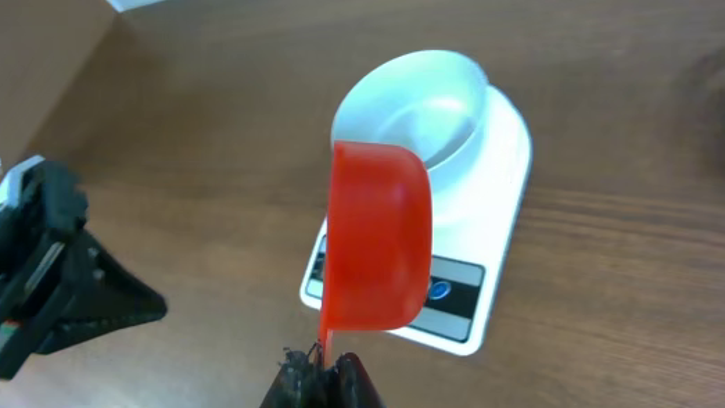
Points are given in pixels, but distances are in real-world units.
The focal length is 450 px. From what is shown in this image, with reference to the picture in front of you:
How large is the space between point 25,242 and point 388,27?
0.439 m

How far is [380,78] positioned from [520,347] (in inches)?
9.03

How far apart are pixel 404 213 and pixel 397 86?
0.301m

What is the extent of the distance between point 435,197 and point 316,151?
0.180 m

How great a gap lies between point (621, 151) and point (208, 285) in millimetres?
383

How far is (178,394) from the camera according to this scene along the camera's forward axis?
397 mm

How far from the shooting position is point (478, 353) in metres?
0.316

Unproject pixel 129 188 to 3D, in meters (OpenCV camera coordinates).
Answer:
(-0.319, -0.022, 0.593)

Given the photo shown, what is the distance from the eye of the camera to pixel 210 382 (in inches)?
15.36

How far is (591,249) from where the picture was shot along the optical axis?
0.320 m

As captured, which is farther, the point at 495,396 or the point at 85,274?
the point at 495,396

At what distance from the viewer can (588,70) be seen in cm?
39.3

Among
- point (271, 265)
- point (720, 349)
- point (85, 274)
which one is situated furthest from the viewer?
point (271, 265)

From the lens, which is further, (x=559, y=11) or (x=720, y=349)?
(x=559, y=11)

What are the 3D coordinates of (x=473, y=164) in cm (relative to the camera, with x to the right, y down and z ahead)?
(7.9, -2.8, 33.2)

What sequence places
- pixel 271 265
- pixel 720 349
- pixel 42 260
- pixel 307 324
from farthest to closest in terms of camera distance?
pixel 271 265 → pixel 307 324 → pixel 720 349 → pixel 42 260

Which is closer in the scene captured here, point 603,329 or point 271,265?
point 603,329

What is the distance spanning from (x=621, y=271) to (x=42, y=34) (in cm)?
100.5

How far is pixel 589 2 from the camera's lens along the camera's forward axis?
430 millimetres

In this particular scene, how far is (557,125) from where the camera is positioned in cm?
37.8

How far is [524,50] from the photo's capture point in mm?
432

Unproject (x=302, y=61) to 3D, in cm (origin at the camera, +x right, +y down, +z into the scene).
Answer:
(-7.6, -18.0, 56.9)

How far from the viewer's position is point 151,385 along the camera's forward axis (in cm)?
41.5
